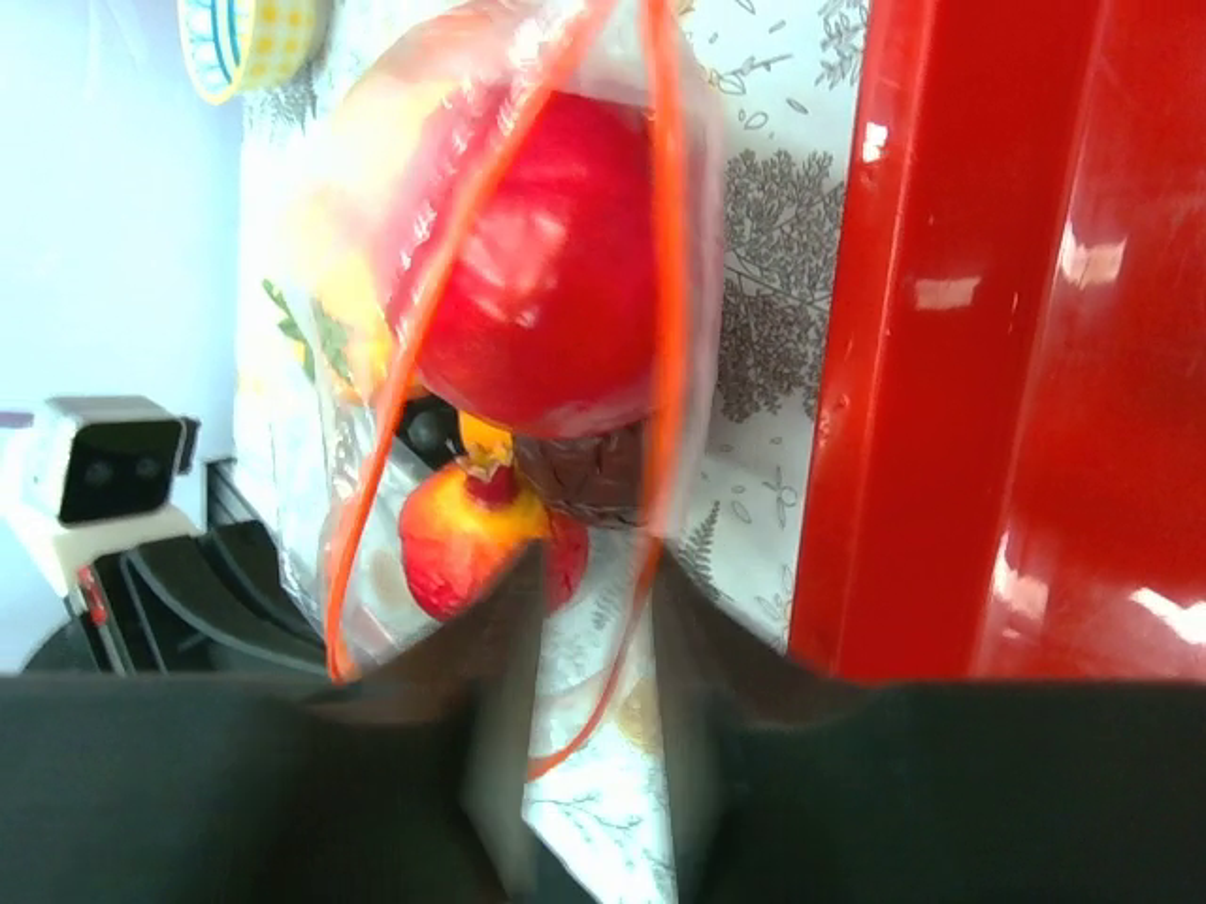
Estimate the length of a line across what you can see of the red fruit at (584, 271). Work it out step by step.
Physical size ≈ 3.9 cm
Edges: (461, 246), (655, 286)
Apparent size = √((655 − 461)² + (286 − 246)²) = 198 px
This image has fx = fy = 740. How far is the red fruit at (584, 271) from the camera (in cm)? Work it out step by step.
Distance = focal length × physical size ÷ apparent size = 740 × 3.9 ÷ 198 = 14.6 cm
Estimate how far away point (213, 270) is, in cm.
59.4
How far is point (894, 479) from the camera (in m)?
0.156
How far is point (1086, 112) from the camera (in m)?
0.174
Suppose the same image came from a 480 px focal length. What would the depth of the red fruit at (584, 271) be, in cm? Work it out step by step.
Distance = focal length × physical size ÷ apparent size = 480 × 3.9 ÷ 198 = 9.5 cm
